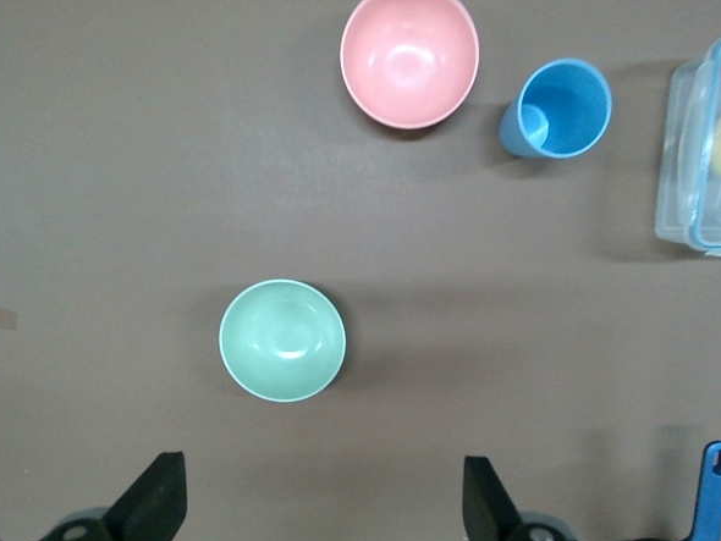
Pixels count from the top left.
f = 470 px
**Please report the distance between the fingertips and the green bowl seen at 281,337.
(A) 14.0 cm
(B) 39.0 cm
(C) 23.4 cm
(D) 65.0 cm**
B

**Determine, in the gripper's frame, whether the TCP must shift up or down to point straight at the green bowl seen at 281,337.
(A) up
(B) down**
B

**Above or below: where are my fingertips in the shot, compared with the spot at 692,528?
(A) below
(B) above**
B

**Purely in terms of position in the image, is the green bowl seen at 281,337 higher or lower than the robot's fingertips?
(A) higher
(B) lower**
A

